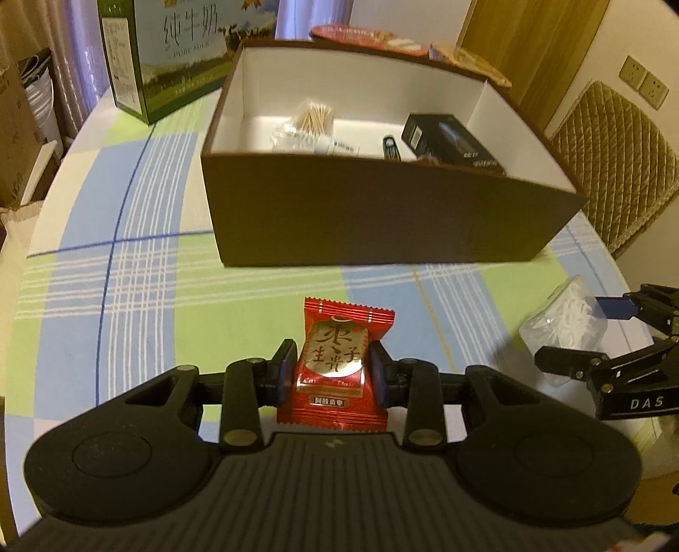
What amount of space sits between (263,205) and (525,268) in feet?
0.931

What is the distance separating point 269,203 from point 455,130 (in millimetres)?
291

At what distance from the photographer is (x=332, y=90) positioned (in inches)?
14.34

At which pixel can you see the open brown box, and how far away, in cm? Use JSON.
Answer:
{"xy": [382, 212], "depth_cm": 22.1}

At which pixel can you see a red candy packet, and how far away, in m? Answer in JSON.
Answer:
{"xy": [337, 373], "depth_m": 0.117}

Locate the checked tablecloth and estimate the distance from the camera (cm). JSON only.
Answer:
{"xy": [140, 263], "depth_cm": 25.0}

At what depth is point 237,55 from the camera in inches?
10.89

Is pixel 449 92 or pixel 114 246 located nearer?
pixel 114 246

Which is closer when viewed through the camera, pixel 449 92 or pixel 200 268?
pixel 200 268

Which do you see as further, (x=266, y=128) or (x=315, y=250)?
(x=266, y=128)

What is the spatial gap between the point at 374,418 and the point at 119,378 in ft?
0.668

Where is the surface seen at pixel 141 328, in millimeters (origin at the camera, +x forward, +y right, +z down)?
(220, -153, 46)

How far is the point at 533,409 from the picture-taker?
61 mm

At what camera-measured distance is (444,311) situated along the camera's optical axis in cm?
26.0

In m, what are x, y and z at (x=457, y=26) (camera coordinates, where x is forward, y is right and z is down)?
(0.516, 0.297, -0.570)

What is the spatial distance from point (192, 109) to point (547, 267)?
0.526m

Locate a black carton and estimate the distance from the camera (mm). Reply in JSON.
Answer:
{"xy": [450, 140], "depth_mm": 342}

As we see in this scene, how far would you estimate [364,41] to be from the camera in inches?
15.81

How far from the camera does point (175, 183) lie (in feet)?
1.002

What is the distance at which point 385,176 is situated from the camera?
0.630 feet

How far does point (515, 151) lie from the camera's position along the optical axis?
0.320 m
